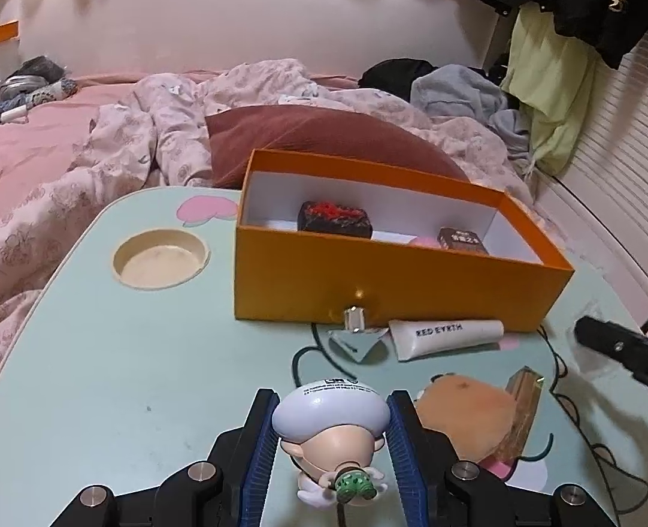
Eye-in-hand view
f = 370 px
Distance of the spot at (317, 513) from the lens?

about 13.8 centimeters

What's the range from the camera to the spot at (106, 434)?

about 14.6 centimeters

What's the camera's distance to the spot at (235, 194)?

about 36.0 centimeters

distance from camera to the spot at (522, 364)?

about 23.8 centimeters

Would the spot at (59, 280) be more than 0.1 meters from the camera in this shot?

yep

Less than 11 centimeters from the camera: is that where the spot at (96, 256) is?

nope

